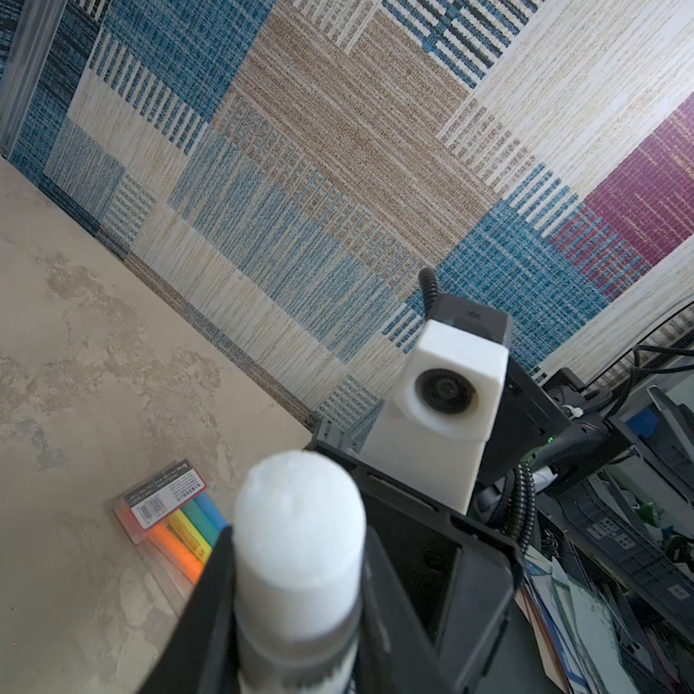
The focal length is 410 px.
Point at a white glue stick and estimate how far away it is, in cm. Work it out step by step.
Pixel: (300, 522)
Edge pixels: (236, 572), (360, 572)
Size in pixels = 360 - 236 = 124 px
Real size ≈ 2.1 cm
Distance = focal length * real size / size in pixels = 410 * 2.1 / 124 = 6.9 cm
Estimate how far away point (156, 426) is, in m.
0.486
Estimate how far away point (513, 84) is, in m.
0.518
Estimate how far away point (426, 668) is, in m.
0.061
